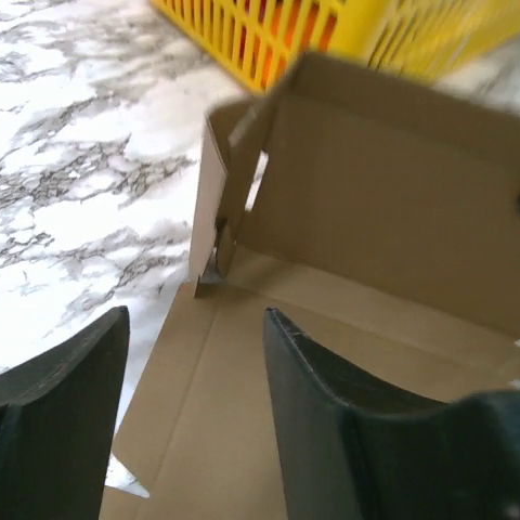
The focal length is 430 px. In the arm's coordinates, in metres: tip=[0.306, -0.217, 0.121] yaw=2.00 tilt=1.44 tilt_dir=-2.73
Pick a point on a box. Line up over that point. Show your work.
Box: at (385, 235)
Where the gripper would land: (182, 400)
Error right in the picture: about 0.104 m
Error up in the picture: about 0.072 m
Picture right, in the arm's axes = (cos(yaw), sin(yaw)) = (cos(2.00), sin(2.00)) = (-0.416, 0.909)
Picture up, in the arm's axes = (-sin(yaw), cos(yaw)) = (-0.909, -0.416)
Move = error right * picture right + error up * picture up = 0.104 * (-0.416, 0.909) + 0.072 * (-0.909, -0.416) = (-0.109, 0.065) m
New position = tip + move = (0.306, -0.217) + (-0.109, 0.065) = (0.197, -0.152) m
Length of the move = sqrt((-0.109)^2 + 0.065^2) = 0.127 m
Already lined up (within 0.02 m)? 0.127 >= 0.02, so no
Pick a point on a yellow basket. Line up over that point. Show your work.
Yellow basket: at (418, 38)
Where the gripper would land: (182, 400)
Error right in the picture: about 0.156 m
Error up in the picture: about 0.231 m
Picture right, in the arm's axes = (cos(yaw), sin(yaw)) = (cos(2.00), sin(2.00)) = (-0.416, 0.909)
Picture up, in the arm's axes = (-sin(yaw), cos(yaw)) = (-0.909, -0.416)
Move = error right * picture right + error up * picture up = 0.156 * (-0.416, 0.909) + 0.231 * (-0.909, -0.416) = (-0.275, 0.046) m
New position = tip + move = (0.306, -0.217) + (-0.275, 0.046) = (0.031, -0.171) m
Length of the move = sqrt((-0.275)^2 + 0.046^2) = 0.279 m
Already lined up (within 0.02 m)? 0.279 >= 0.02, so no
